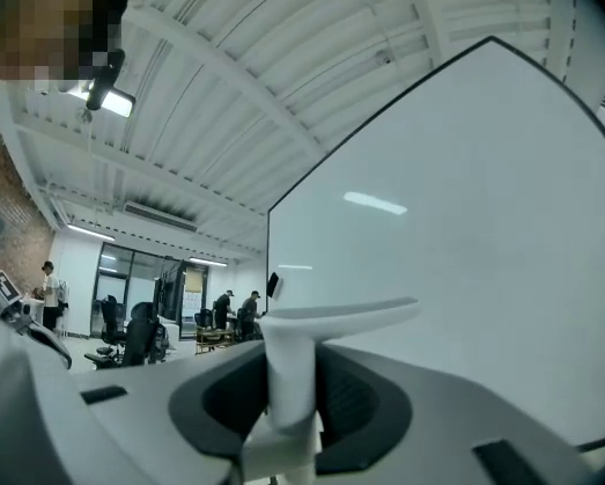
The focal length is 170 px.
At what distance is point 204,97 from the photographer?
3.985ft

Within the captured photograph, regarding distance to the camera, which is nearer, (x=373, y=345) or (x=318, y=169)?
(x=373, y=345)

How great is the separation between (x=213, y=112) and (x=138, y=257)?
177.03 inches

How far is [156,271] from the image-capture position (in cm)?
387.5

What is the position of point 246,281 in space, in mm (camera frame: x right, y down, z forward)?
(-1547, 1100, 4634)

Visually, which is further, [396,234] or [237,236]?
[237,236]

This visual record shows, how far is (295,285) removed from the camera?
2.166 ft

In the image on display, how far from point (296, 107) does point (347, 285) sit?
176.4cm

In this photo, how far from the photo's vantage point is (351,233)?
496mm

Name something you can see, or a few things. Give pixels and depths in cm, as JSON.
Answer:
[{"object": "dustpan handle", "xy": [292, 387], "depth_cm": 7.1}]

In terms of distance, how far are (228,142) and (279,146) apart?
1.961 feet

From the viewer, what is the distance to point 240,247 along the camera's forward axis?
473.0cm

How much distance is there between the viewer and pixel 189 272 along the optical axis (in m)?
4.39

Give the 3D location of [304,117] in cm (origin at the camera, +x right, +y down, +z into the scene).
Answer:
(3.8, -128.7, 158.1)

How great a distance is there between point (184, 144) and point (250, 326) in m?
3.38

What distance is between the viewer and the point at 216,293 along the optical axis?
467.6 centimetres

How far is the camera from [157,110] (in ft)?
3.84

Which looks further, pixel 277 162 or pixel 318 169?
pixel 277 162
